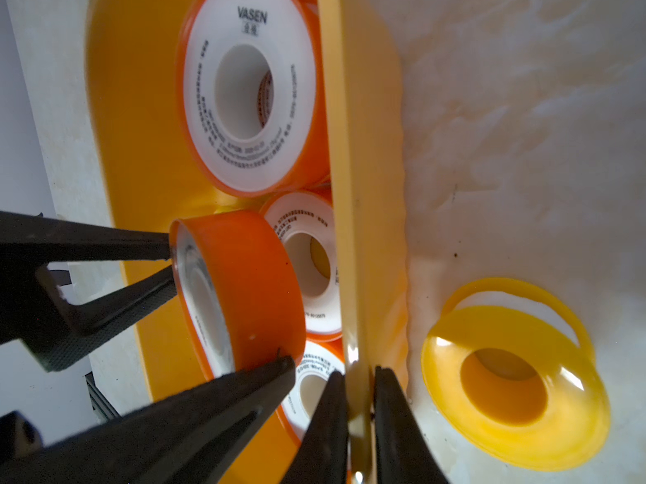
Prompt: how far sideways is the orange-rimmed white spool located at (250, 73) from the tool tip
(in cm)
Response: left: 5.0 cm

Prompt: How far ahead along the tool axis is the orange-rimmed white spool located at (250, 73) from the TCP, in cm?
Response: 7.4 cm

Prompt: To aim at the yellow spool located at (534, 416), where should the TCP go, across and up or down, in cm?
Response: right: 5.9 cm, down: 1.0 cm

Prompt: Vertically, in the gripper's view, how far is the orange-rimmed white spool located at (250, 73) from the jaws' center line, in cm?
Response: up: 9.0 cm

